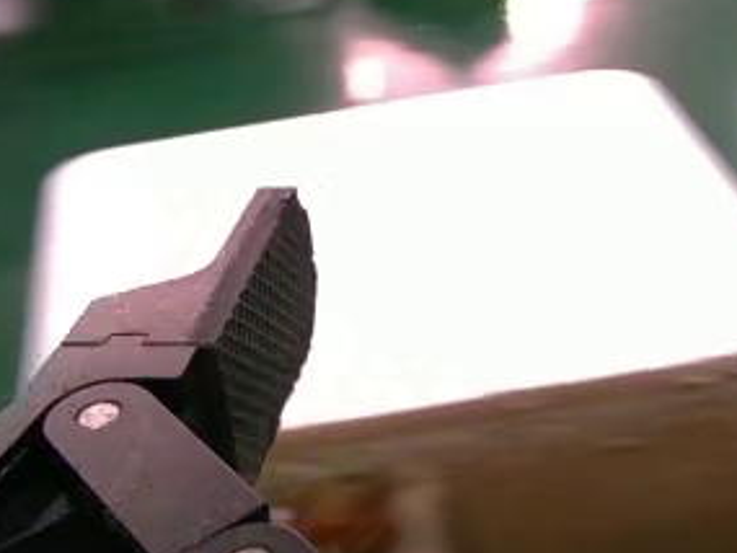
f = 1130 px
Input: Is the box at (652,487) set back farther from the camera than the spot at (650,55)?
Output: No
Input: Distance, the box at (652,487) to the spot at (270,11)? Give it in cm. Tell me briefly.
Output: The estimated distance from the spot at (270,11) to the box at (652,487) is 262.3 cm.
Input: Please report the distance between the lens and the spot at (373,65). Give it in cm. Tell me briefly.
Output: Along the camera's viewing axis, the spot at (373,65) is 259.0 cm out.
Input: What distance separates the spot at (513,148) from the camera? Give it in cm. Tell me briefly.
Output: The camera sees the spot at (513,148) at a depth of 103.7 cm.
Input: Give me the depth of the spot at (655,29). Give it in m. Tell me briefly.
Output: The spot at (655,29) sits 2.483 m from the camera.
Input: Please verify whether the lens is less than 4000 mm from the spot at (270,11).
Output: Yes
